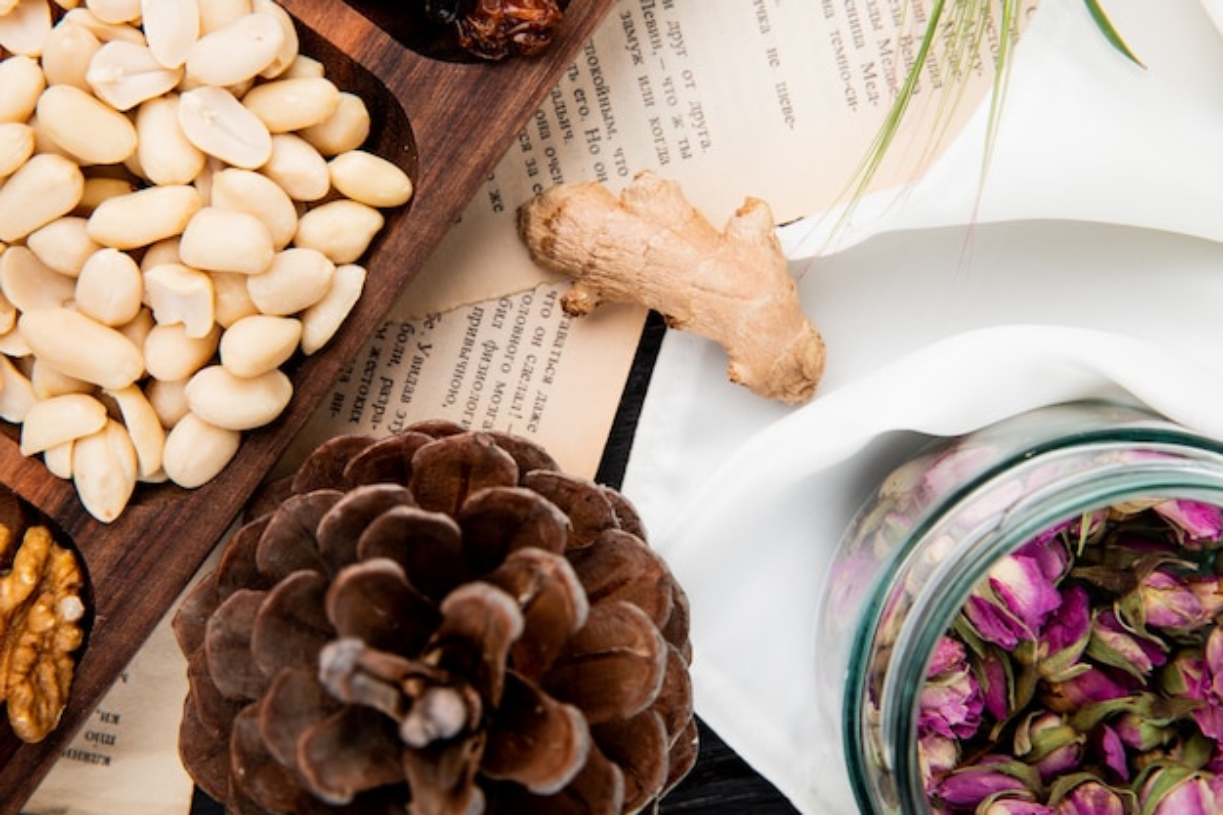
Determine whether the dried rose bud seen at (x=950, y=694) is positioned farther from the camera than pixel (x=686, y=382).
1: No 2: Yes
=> 1: No
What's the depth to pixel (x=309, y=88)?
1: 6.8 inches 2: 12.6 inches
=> 2: 12.6 inches
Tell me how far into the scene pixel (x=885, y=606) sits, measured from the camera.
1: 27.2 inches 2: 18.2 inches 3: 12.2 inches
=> 3: 12.2 inches
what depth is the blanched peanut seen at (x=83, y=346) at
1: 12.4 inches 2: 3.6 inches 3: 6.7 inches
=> 1: 12.4 inches
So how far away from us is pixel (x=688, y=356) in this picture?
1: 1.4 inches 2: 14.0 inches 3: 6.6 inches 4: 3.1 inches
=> 2: 14.0 inches
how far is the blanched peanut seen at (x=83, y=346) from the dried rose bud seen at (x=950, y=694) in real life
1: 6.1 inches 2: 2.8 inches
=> 1: 6.1 inches
